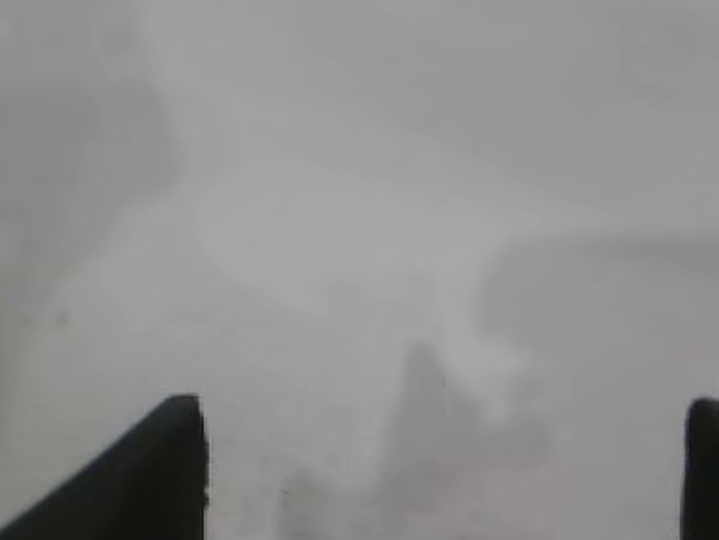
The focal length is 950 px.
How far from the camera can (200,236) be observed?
0.260 metres

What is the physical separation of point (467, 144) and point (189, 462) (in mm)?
147

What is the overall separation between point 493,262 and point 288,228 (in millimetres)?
55

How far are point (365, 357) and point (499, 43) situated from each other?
0.088 meters

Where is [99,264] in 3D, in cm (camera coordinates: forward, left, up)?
(26.7, 6.9, 0.2)

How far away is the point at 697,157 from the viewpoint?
22.5 cm

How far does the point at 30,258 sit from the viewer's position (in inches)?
10.78

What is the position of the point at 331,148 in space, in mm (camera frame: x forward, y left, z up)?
(253, 7, 32)

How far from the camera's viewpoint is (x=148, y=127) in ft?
0.888

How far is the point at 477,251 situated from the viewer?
0.778 ft

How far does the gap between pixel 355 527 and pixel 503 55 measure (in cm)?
12.3

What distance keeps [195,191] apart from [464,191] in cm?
7.4

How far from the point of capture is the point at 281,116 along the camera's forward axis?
0.259 meters

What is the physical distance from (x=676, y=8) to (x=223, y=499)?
167 millimetres

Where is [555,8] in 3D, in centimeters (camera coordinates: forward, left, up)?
(24.1, -5.0, 6.8)

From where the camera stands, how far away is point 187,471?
0.114 meters

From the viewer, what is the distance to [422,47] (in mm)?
250

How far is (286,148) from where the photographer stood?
0.257 m
